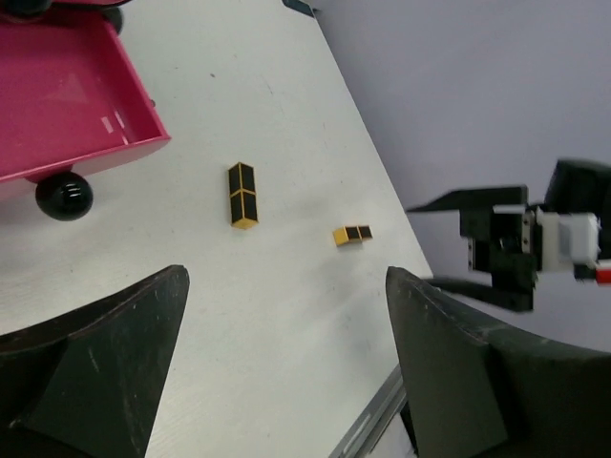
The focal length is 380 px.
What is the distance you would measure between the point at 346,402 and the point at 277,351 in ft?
0.413

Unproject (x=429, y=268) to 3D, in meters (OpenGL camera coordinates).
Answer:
(0.275, -0.075, -0.786)

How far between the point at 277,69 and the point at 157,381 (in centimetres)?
58.2

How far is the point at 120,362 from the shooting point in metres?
0.098

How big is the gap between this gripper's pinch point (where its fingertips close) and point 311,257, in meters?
0.364

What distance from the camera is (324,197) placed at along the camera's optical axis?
58.2cm

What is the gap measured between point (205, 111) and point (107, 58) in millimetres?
193

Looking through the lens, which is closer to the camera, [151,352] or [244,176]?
[151,352]

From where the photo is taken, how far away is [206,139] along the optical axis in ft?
1.456

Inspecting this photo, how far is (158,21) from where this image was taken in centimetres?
45.0

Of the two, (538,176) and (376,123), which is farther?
(376,123)

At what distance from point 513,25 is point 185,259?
2.299 feet

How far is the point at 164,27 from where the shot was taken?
1.493ft

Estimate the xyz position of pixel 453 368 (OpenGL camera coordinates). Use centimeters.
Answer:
(3.5, -3.1, -8.5)

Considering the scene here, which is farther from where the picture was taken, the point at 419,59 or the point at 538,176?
the point at 419,59

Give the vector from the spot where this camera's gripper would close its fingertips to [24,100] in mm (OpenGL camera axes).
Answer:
(-168, 100, -85)

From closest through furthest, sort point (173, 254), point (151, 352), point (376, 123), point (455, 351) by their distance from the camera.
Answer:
point (455, 351) < point (151, 352) < point (173, 254) < point (376, 123)

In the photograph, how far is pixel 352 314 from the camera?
53.7cm

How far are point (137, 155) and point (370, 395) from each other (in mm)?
420

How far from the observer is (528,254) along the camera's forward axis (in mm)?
361

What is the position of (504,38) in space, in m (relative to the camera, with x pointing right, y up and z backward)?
(0.376, 0.354, -0.676)

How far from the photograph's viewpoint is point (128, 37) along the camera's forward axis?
408 mm

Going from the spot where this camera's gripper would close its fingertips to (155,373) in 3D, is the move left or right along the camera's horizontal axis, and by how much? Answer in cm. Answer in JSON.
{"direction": "left", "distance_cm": 4.1}

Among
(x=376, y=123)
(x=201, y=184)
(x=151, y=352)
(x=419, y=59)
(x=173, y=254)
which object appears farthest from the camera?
(x=376, y=123)

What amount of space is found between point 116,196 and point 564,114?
73.2 cm

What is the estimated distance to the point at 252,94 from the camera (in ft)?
1.768

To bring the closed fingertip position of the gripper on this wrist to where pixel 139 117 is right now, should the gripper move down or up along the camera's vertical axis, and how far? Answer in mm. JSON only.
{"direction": "up", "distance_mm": 102}
